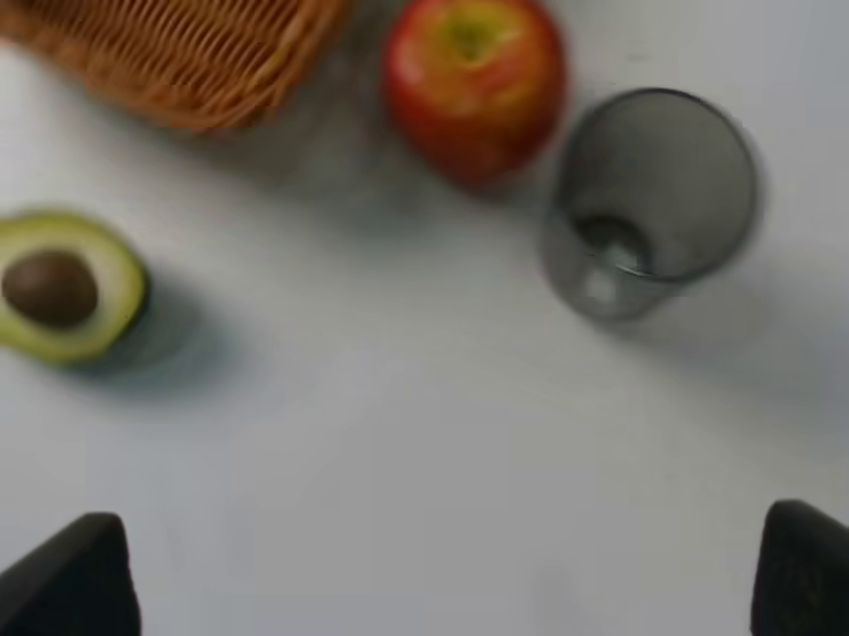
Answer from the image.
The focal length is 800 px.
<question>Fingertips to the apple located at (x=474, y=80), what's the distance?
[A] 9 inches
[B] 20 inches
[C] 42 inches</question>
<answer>A</answer>
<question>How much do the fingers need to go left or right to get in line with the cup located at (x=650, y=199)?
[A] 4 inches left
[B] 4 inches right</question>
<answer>B</answer>
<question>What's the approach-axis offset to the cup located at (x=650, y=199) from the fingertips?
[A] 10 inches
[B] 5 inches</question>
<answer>A</answer>
